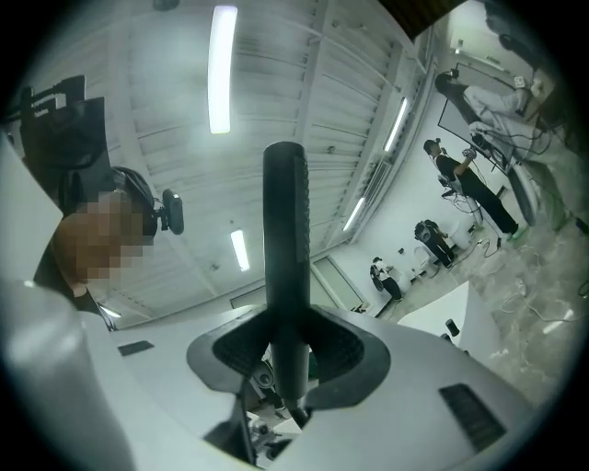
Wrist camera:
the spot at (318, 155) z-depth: 6.9 ft.
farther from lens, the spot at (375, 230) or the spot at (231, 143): The spot at (375, 230).
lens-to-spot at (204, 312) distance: 9.4 ft.
